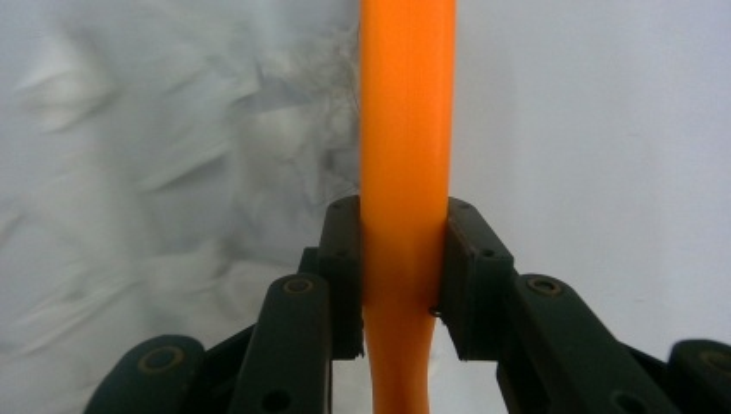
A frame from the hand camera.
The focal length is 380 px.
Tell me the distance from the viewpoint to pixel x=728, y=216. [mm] 183 mm or so.
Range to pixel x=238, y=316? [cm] 15 cm.
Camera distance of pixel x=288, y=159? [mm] It's about 154 mm away.
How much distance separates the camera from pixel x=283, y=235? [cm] Its depth is about 16 cm.
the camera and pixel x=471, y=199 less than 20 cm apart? yes
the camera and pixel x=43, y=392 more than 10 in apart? no
